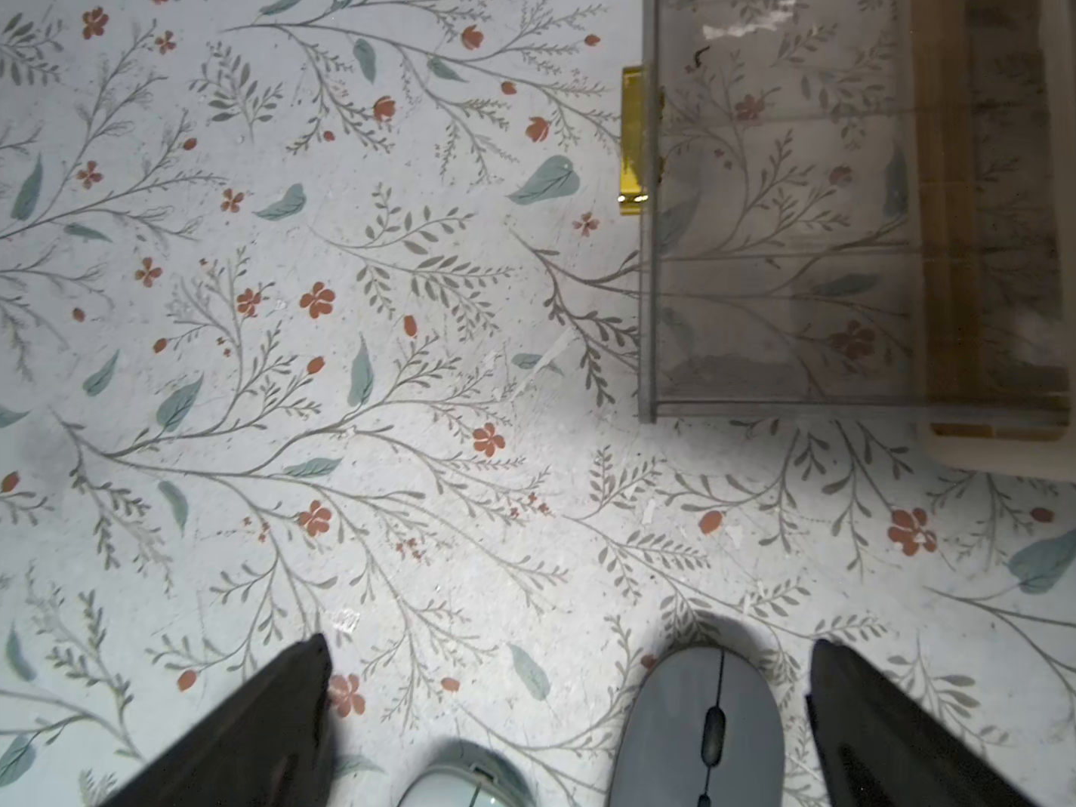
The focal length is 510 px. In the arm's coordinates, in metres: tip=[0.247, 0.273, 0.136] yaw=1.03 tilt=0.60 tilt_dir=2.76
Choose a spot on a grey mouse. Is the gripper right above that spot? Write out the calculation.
Grey mouse: at (698, 757)
Where the gripper would land: (608, 550)
Error right in the picture ≈ 0.034 m
Error up in the picture ≈ -0.062 m
Picture right, in the arm's axes = (cos(yaw), sin(yaw)) = (cos(1.03), sin(1.03)) = (0.515, 0.857)
Picture up, in the arm's axes = (-sin(yaw), cos(yaw)) = (-0.857, 0.515)
Move = error right × picture right + error up × picture up = 0.034 × (0.515, 0.857) + (-0.062) × (-0.857, 0.515) = (0.071, -0.003) m
Target = tip + move = (0.247, 0.273) + (0.071, -0.003) = (0.318, 0.270) m
Length of the move = √(0.071² + (-0.003)²) = 0.071 m
Lined up (within 0.02 m)? 0.071 ≥ 0.02, so no
